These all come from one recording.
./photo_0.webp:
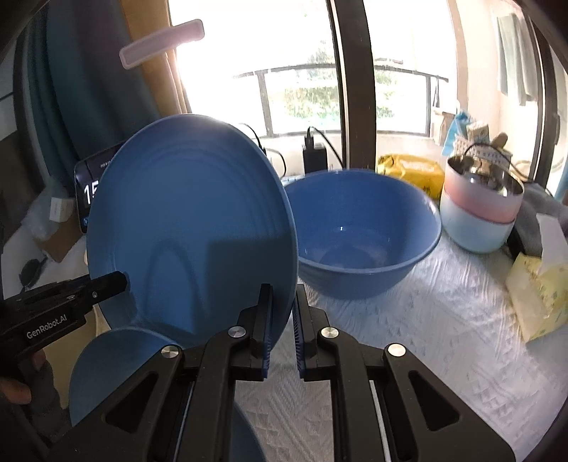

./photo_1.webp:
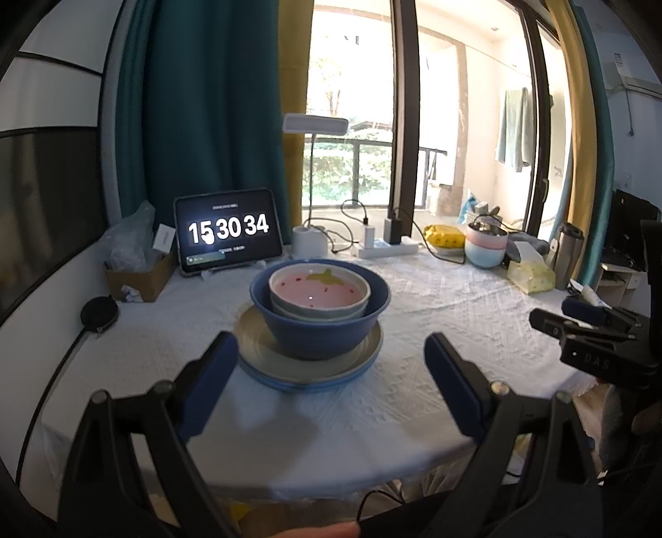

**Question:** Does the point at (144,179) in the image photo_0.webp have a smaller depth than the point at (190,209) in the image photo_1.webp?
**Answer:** yes

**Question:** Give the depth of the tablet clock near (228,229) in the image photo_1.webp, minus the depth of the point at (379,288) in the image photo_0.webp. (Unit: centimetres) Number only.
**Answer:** 39.1

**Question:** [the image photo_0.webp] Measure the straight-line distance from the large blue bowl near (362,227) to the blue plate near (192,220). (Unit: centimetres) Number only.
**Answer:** 19.6

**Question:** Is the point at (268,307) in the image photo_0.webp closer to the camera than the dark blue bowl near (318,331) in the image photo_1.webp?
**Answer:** yes

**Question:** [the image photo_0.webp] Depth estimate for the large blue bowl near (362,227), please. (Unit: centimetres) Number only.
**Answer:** 25.5

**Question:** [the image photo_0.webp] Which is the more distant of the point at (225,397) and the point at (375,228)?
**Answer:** point at (375,228)

